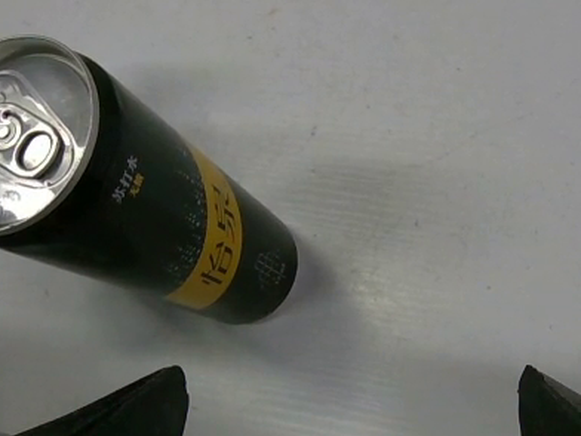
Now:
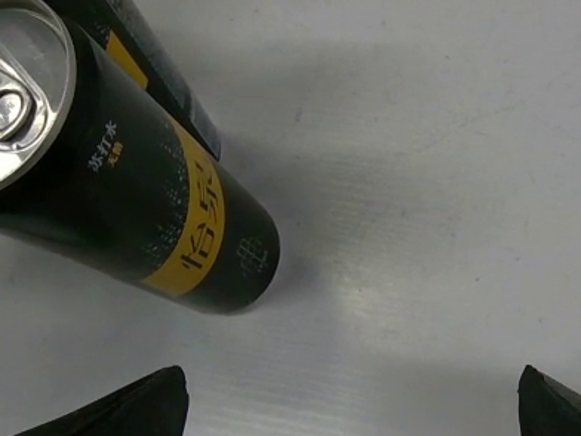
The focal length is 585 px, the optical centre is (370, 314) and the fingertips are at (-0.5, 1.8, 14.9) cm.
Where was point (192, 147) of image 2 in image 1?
[209, 172]
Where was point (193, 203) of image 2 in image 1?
[211, 225]
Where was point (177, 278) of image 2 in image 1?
[198, 293]
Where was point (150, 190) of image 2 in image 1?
[170, 215]
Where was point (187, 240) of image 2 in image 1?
[206, 259]
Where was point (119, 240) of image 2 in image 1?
[143, 262]
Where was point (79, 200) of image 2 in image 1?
[105, 228]
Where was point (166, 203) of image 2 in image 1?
[186, 226]
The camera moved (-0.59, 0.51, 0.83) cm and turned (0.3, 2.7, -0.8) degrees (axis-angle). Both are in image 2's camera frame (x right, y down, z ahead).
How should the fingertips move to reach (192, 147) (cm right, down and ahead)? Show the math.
In image 1: (209, 172)
Lens distortion: small
Without the rotation = (209, 172) rotated by (-0.3, -2.7, 0.8) degrees = (181, 171)
Disparity in y = 171 − 147 = 24 px
Pixels from centre = 171 − 314 = -143 px
Depth = (focal length × move down − pixels from centre × move ahead) ÷ disparity = (585 × 0.51 − (-143) × 0.83) ÷ 24 = (298.35 − (-118.69)) ÷ 24 = 417.04 ÷ 24 = 17.4 cm
Right of the camera = (x − centre x) × depth ÷ focal length = (192 − 370) × 17.4 ÷ 585 = -5.3 cm
Down from the camera = (y − centre y) × depth ÷ focal length = (147 − 314) × 17.4 ÷ 585 = -5.0 cm
From the fingertips = (right, down, depth) − fingertips = (-5.3, -5.0, 17.4) − (-0.5, 1.8, 14.9) = (-4.8, -6.8, 2.5) cm
Is that point where the fingertips would close? no
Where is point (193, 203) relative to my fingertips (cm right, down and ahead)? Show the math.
In image 1: (211, 225)
Lens distortion: small
Without the rotation = (211, 225) rotated by (-0.3, -2.7, 0.8) degrees = (182, 224)
Disparity in y = 224 − 203 = 21 px
Pixels from centre = 224 − 314 = -90 px
Depth = (focal length × move down − pixels from centre × move ahead) ÷ disparity = (585 × 0.51 − (-90) × 0.83) ÷ 21 = (298.35 − (-74.7)) ÷ 21 = 373.05 ÷ 21 = 17.8 cm
Right of the camera = (x − centre x) × depth ÷ focal length = (193 − 370) × 17.8 ÷ 585 = -5.4 cm
Down from the camera = (y − centre y) × depth ÷ focal length = (203 − 314) × 17.8 ÷ 585 = -3.4 cm
From the fingertips = (right, down, depth) − fingertips = (-5.4, -3.4, 17.8) − (-0.5, 1.8, 14.9) = (-4.9, -5.2, 2.9) cm
Is that point where the fingertips would close? no
